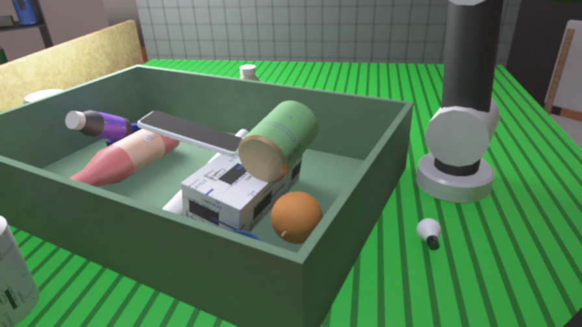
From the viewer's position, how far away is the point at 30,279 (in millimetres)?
446

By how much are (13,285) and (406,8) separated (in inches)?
44.56

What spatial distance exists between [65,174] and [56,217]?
0.765ft

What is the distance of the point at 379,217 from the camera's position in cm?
57.6

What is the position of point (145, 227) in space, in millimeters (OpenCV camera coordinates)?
(-152, 67, 420)

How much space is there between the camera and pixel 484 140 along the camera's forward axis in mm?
542

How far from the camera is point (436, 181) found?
0.60m

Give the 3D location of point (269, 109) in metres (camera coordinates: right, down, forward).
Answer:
(-0.041, -0.101, 0.765)

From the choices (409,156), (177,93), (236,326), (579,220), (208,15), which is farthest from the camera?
(208,15)

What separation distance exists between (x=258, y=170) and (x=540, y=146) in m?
0.55

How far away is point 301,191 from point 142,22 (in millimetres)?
1001

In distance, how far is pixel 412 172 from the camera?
2.242ft

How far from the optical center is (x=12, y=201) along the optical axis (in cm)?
54.8

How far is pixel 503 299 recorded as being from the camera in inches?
17.44

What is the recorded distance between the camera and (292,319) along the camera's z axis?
37.3cm

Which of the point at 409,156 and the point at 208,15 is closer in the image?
the point at 409,156

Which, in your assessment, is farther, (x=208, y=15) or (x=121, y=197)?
(x=208, y=15)
